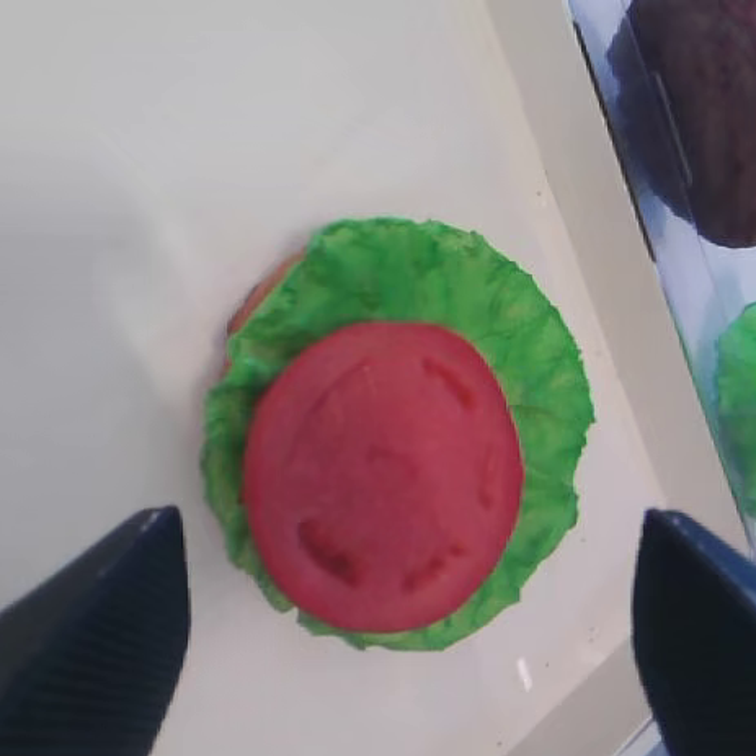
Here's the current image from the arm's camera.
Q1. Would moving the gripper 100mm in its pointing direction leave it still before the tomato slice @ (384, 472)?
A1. no

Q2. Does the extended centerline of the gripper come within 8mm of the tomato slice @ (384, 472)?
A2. no

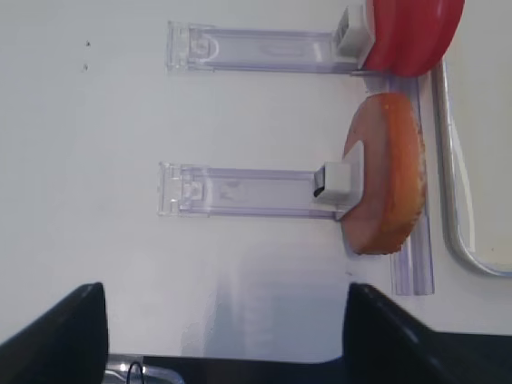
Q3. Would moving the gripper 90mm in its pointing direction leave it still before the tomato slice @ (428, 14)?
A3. yes

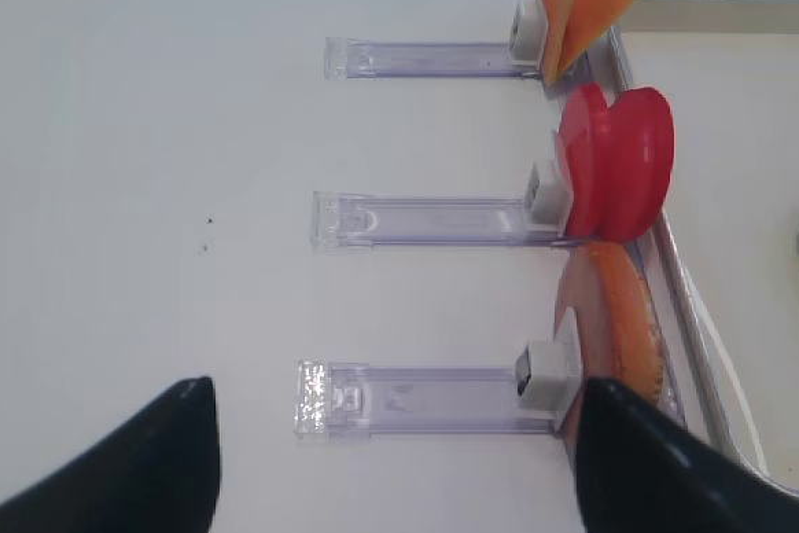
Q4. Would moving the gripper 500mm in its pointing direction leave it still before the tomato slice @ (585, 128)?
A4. no

